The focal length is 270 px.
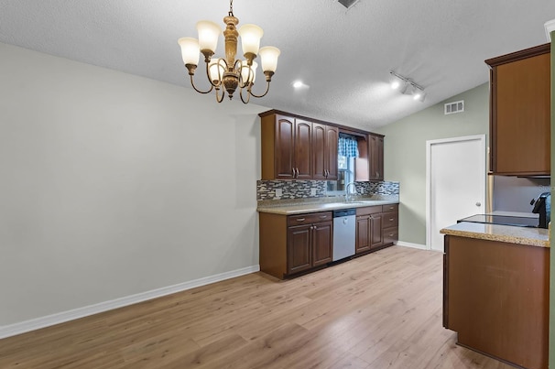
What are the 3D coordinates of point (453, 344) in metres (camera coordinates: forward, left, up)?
(2.04, -1.37, -1.24)

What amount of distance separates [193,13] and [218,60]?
71 cm

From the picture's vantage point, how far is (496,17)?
105 inches

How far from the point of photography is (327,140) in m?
4.35

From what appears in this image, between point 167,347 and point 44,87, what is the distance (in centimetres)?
247

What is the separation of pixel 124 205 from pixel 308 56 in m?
2.56

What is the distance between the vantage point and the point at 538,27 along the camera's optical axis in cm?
285

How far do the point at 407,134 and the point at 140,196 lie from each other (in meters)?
4.83

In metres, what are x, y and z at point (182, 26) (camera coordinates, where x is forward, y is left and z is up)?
(2.32, 0.82, 1.37)

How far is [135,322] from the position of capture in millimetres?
2440

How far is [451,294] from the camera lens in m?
2.09

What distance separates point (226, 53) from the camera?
1.82 meters

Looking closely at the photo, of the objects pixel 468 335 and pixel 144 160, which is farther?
pixel 144 160

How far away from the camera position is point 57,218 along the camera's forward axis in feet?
8.01

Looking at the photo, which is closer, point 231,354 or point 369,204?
point 231,354

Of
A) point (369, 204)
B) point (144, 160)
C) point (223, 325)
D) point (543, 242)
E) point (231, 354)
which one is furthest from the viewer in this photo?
point (369, 204)

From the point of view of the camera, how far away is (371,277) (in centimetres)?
352

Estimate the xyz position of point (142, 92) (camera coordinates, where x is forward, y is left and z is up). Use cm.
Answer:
(290, 147, 100)

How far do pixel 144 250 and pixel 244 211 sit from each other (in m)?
1.32

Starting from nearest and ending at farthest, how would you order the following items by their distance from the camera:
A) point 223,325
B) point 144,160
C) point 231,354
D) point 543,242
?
point 543,242 < point 231,354 < point 223,325 < point 144,160

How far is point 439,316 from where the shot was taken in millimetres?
2489

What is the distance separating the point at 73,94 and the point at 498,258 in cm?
377

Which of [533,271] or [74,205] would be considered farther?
[74,205]
